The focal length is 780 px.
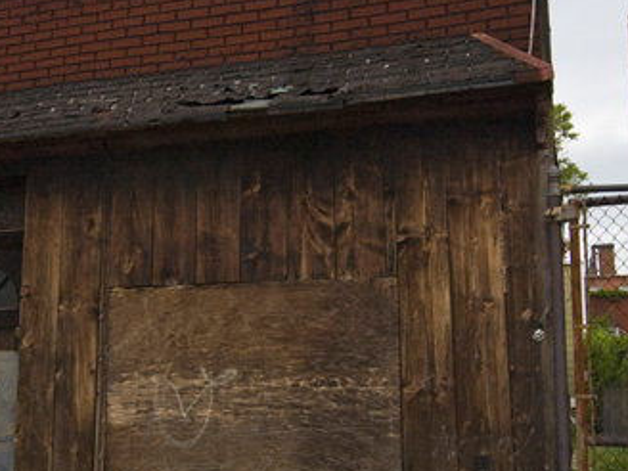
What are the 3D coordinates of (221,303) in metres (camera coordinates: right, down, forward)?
(-0.57, 0.42, 4.67)

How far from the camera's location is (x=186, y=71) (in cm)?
523

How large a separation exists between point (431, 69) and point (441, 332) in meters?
1.46

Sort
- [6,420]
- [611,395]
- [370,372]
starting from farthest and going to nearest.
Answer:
[611,395]
[6,420]
[370,372]

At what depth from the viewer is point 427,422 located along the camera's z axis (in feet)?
13.9

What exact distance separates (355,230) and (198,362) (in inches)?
48.5

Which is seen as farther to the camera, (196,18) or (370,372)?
(196,18)

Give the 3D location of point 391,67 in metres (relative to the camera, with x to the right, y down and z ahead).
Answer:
(0.44, -0.96, 4.59)

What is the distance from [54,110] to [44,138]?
27 centimetres

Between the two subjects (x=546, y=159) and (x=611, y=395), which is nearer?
(x=546, y=159)

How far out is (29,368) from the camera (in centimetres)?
488

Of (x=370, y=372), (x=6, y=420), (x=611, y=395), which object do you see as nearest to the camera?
(x=370, y=372)

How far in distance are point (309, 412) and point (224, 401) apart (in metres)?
0.52

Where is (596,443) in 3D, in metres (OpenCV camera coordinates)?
(1.35, 1.01, 3.77)

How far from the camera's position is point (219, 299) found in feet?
15.4

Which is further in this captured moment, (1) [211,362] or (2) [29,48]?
(2) [29,48]

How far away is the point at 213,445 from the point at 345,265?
132 centimetres

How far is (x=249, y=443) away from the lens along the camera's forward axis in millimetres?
4432

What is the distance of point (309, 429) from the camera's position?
4367 mm

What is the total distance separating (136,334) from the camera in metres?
4.75

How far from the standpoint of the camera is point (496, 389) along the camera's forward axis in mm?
4176

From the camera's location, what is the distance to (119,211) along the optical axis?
4.98m

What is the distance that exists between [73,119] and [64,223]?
2.23 feet
